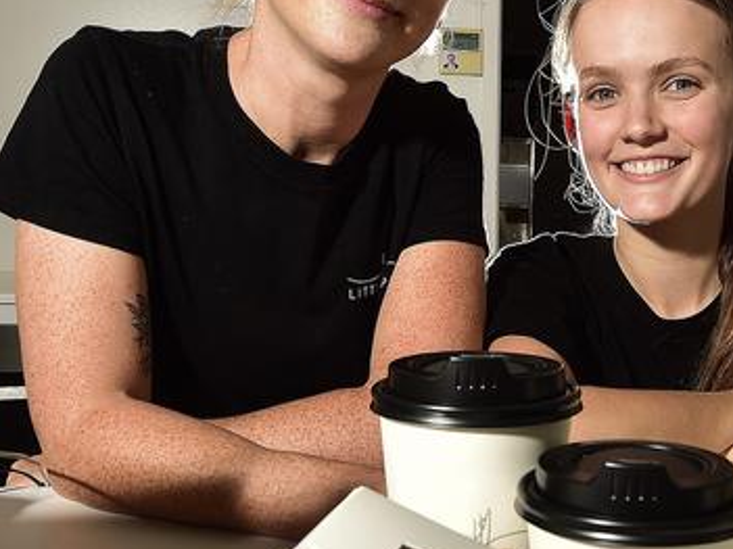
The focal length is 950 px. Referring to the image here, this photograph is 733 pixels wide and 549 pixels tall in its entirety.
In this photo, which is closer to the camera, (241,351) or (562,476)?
(562,476)

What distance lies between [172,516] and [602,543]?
1.33 feet

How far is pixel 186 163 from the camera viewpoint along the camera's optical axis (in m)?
1.05

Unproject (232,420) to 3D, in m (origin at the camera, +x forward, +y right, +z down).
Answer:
(0.91, -0.13, 0.14)

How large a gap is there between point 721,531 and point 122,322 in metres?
0.63

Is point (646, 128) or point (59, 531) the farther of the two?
point (646, 128)

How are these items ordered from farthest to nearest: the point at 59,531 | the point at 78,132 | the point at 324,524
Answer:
the point at 78,132 → the point at 59,531 → the point at 324,524

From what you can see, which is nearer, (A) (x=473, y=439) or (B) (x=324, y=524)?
(B) (x=324, y=524)

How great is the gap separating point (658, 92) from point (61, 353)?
772mm

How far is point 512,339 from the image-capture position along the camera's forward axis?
44.2 inches

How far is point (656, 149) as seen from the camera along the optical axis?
3.85 feet

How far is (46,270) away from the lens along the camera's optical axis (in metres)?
0.93

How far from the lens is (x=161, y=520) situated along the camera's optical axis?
750 millimetres

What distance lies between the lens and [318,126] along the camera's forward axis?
107 cm

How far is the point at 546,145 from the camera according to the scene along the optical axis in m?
2.80

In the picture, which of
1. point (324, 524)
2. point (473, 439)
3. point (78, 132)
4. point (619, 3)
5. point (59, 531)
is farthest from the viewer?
point (619, 3)

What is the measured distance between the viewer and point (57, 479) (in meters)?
0.80

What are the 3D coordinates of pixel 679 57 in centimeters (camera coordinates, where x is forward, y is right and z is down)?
(116, 39, -27)

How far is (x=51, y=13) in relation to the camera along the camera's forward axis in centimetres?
243

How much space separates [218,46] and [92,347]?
43 centimetres

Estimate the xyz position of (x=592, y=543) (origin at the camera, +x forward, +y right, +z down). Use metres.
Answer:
(0.43, 0.10, 0.12)

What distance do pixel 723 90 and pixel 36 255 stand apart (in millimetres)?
845

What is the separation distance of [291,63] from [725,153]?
58cm
